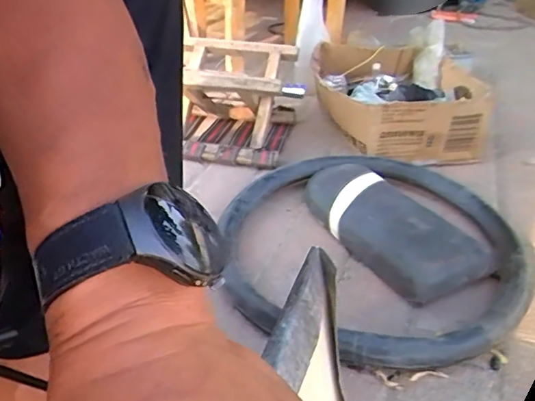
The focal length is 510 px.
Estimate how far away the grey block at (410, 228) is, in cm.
75.8
